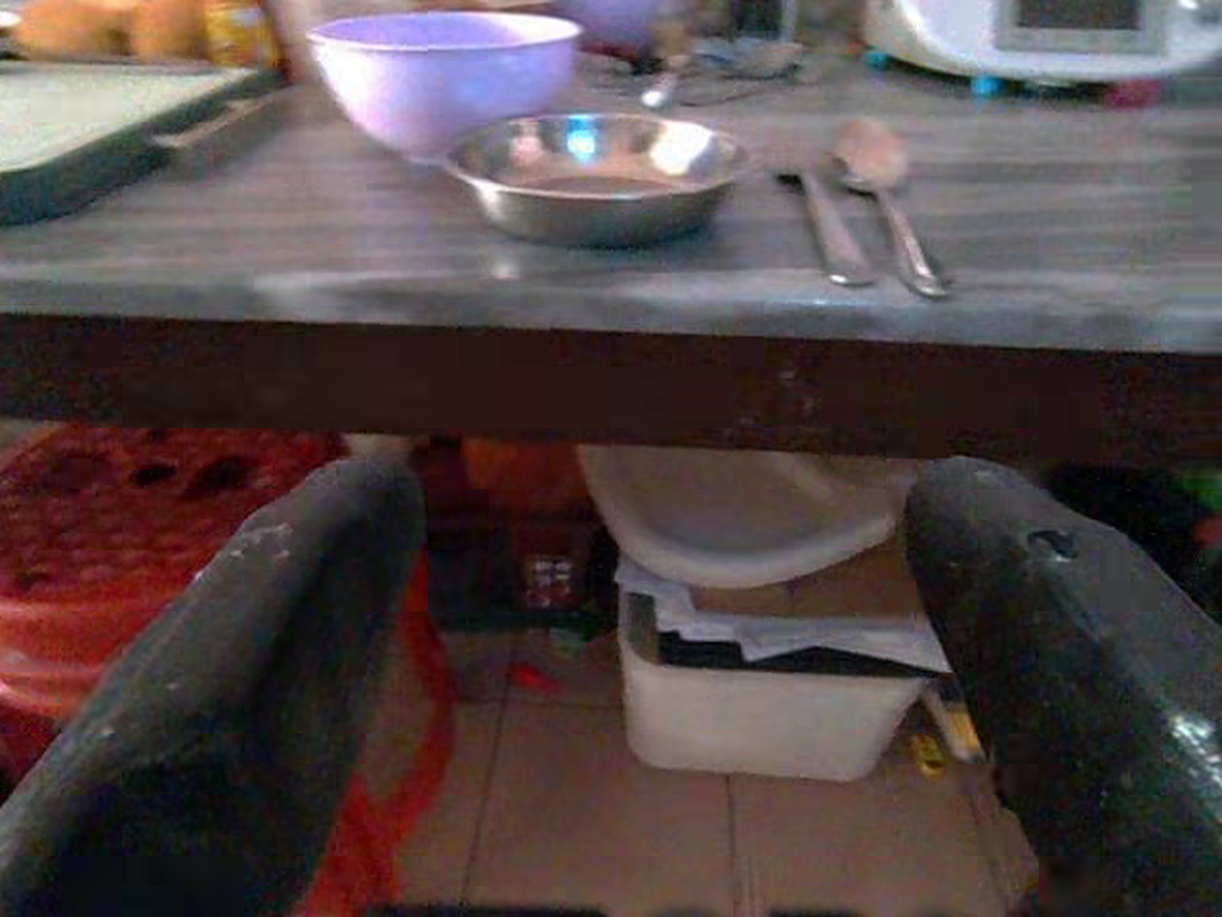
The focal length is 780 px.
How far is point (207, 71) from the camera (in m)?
0.528
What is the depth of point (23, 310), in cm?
30.0
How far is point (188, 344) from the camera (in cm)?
30.8
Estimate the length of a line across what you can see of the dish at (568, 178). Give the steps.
Actual size: about 12.1 cm
Endpoints: (451, 175), (729, 184)
Size in pixels = sqrt((729 - 451)^2 + (184 - 175)^2) = 278 px
